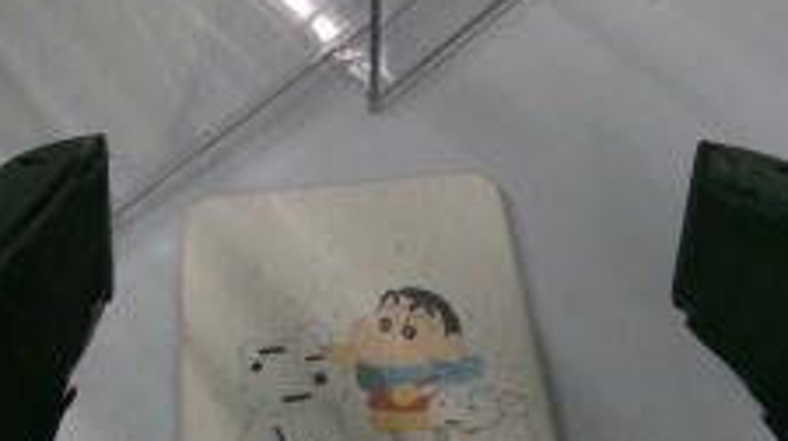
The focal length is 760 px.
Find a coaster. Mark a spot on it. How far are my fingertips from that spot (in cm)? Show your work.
Where the fingertips would meet: pixel (377, 166), depth ≈ 11.2 cm
Coaster: pixel (365, 411), depth ≈ 12.0 cm
Ahead = object depth - fingertip depth = 12.0 - 11.2 = 0.8 cm
Right of the fingertips ≈ -0.1 cm
Down from the fingertips ≈ 3.9 cm
Straight-line distance = √(ahead² + right² + down²) = √(0.8² + (-0.1)² + 3.9²) = 4.0 cm
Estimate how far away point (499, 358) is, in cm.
12.3
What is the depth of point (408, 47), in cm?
15.9
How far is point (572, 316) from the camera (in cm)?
13.1
